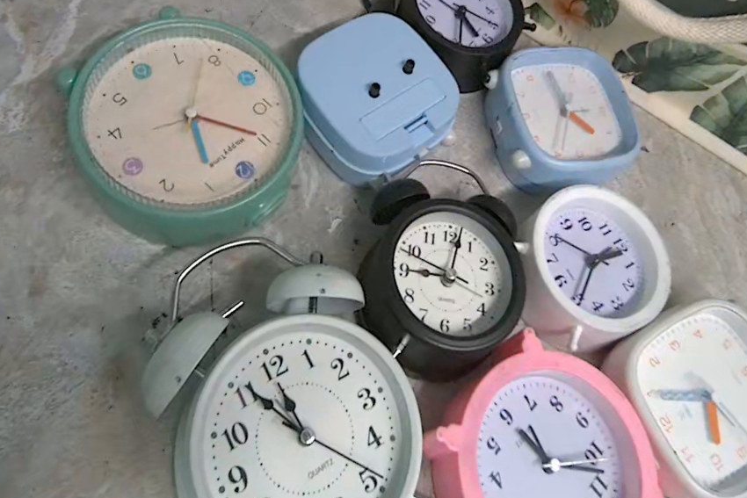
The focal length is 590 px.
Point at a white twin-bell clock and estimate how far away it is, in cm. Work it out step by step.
Pixel: (298, 447)
Edge pixels: (174, 450), (402, 372)
Apparent size = √((402 - 174)² + (450 - 372)²) = 241 px
Real size ≈ 10.3 cm
Depth = focal length × real size / apparent size = 590 × 10.3 / 241 = 25.2 cm
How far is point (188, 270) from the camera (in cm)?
29.8
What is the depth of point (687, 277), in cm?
39.5
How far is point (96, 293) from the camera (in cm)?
31.1
